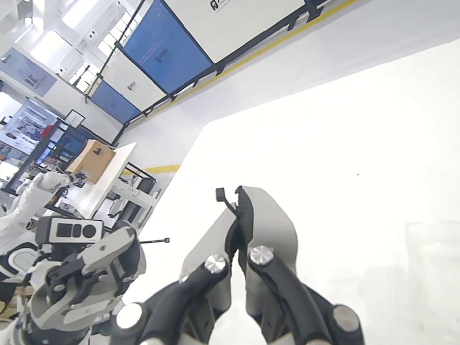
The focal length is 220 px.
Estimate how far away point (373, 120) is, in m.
0.34
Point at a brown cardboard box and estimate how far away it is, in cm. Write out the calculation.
Pixel: (94, 158)
Opposite edges: (83, 173), (102, 143)
Size in pixels = √((102 - 83)² + (173 - 143)²) = 36 px
True size ≈ 29.5 cm
Distance = focal length · true size / size in pixels = 220 · 29.5 / 36 = 180.3 cm
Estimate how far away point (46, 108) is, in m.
3.92
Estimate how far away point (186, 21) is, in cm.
256.4
